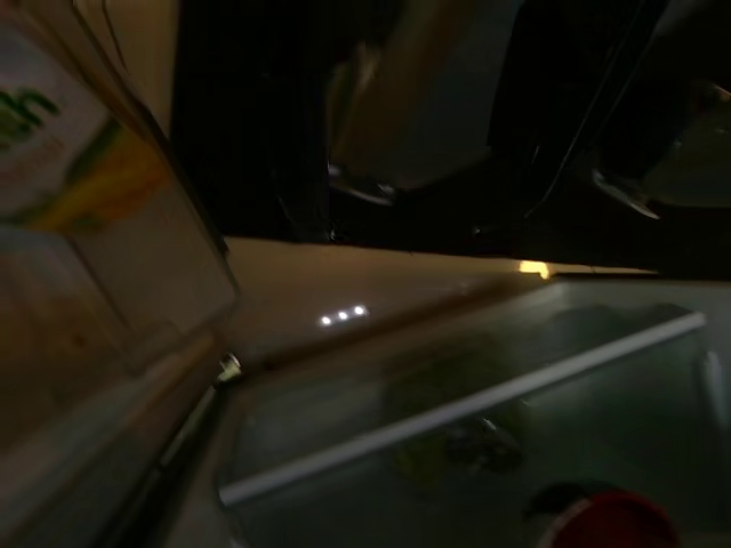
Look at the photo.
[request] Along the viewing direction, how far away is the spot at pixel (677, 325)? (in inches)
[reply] 17.3
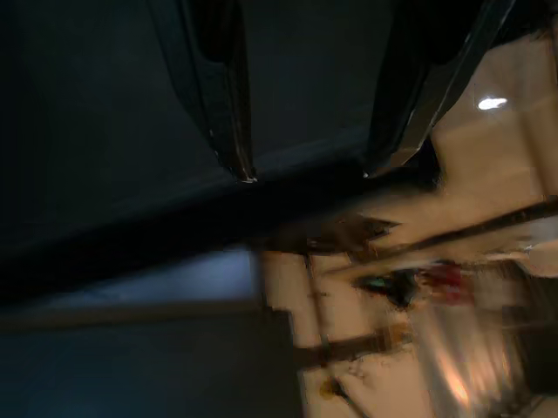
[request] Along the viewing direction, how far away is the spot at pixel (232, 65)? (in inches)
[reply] 2.6
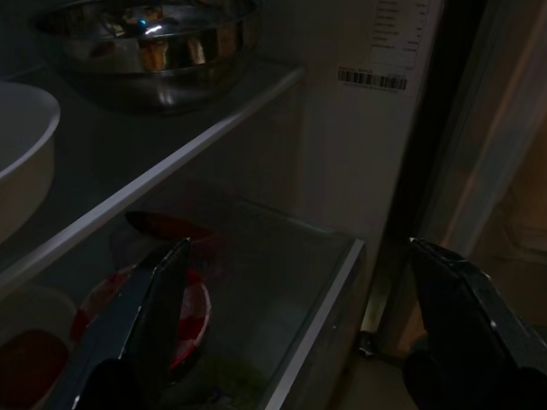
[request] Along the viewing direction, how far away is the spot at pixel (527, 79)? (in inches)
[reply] 12.4
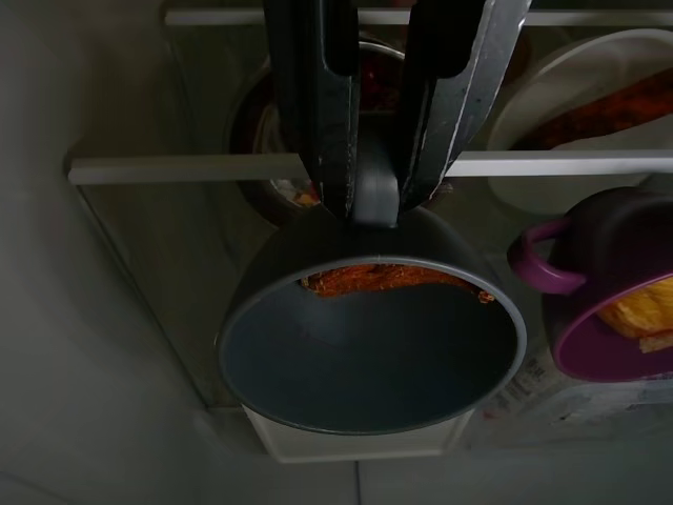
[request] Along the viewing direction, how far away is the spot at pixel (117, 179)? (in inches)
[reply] 7.2
